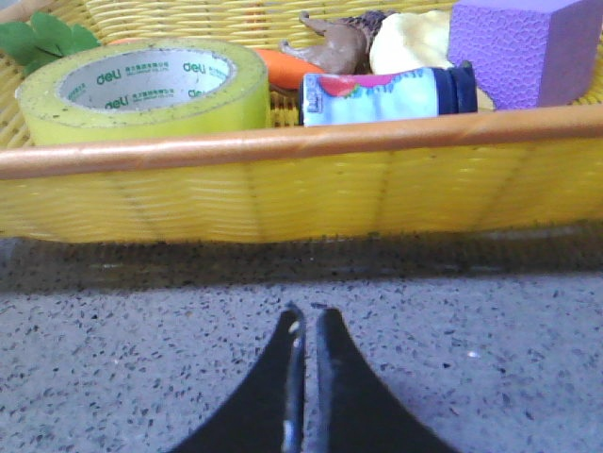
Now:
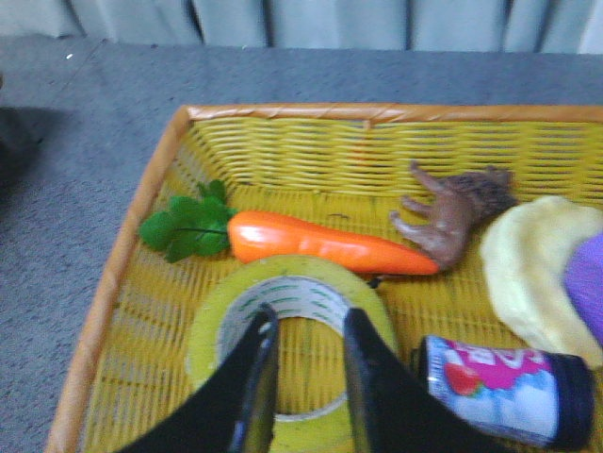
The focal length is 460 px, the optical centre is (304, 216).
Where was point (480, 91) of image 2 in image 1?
hidden
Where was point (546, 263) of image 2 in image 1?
[432, 46]
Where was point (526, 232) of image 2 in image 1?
[409, 25]
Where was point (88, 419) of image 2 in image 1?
out of view
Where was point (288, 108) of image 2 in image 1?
out of view
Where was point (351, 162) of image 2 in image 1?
[245, 26]
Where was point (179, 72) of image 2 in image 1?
hidden
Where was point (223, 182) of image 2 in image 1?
hidden
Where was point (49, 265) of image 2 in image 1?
out of view
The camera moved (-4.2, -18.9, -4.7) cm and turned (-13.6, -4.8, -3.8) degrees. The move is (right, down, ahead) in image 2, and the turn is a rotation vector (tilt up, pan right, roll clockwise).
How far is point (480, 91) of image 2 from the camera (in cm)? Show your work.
In image 1: hidden, so can't triangulate
Depth ≈ 47.2 cm
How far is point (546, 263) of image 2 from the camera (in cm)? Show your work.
In image 1: (432, 46)
Lens distortion: small
With the camera's turn undone = (432, 46) rotated by (13.6, 4.8, 3.8) degrees = (512, -89)
Parallax in y = -89 - 263 = -352 px
Pixels from centre = -89 - 216 = -305 px
Depth = (focal length · move down - pixels from centre · move ahead) / parallax = (460 · (-18.9) - (-305) · (-4.7)) / (-352) = (-8694 - 1433.5) / (-352) = -10127.5 / (-352) = 28.8 cm
